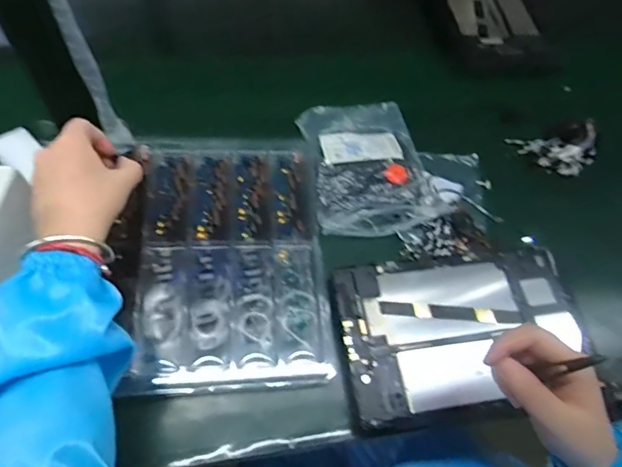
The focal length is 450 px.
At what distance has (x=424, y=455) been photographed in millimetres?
495

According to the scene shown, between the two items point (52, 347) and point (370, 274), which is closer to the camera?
point (52, 347)

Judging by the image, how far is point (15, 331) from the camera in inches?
10.52

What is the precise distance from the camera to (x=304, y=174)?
20.37 inches

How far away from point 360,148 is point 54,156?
0.32 meters

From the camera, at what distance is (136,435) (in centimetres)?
37.3

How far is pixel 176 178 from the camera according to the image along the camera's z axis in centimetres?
49.0

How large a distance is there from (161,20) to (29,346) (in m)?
0.89

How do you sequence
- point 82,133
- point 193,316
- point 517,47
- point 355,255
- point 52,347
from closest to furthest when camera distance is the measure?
point 52,347
point 82,133
point 193,316
point 355,255
point 517,47

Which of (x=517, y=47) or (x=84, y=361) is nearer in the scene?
(x=84, y=361)

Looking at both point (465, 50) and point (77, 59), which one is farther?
point (465, 50)

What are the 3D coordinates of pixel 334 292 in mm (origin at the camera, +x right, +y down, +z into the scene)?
(23, 57, 434)

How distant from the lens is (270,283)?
0.44 meters

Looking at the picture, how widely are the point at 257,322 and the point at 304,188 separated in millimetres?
168

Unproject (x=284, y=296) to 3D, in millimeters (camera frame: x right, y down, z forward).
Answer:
(-26, 61, 431)

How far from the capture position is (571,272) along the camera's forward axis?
715 mm

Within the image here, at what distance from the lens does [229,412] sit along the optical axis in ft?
1.30

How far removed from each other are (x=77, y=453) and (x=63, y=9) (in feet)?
1.15

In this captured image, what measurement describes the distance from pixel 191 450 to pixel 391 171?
356 millimetres

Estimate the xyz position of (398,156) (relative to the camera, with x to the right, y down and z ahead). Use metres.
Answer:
(0.106, -0.092, 0.538)

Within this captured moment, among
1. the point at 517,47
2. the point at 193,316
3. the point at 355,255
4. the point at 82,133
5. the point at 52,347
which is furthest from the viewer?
the point at 517,47

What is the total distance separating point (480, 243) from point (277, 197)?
0.763ft

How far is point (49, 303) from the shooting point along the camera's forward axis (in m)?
0.28
